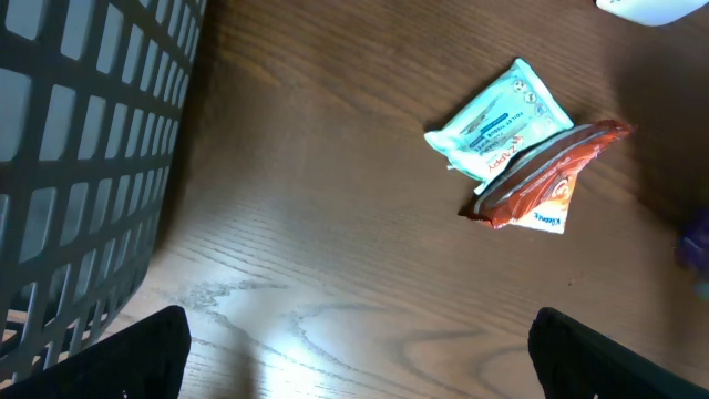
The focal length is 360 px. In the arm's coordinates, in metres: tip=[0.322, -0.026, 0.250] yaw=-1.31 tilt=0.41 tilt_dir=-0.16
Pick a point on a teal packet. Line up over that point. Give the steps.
Teal packet: at (500, 116)
Where the gripper would land: (308, 212)
Gap right in the image ~ 0.177 m
Gap up in the image ~ 0.093 m
Image right, in the arm's axes = (cos(yaw), sin(yaw)) = (cos(-1.31), sin(-1.31)) = (0.258, -0.966)
Image up, in the arm's axes = (-sin(yaw), cos(yaw)) = (0.966, 0.258)
Move = gap right * image right + gap up * image up = 0.177 * (0.258, -0.966) + 0.093 * (0.966, 0.258) = (0.136, -0.147) m
New position = tip + move = (0.322, -0.026) + (0.136, -0.147) = (0.458, -0.173) m
Distance to move = sqrt(0.136**2 + (-0.147)**2) = 0.200 m
Lined up before the move (within 0.02 m)? 0.200 >= 0.02, so no
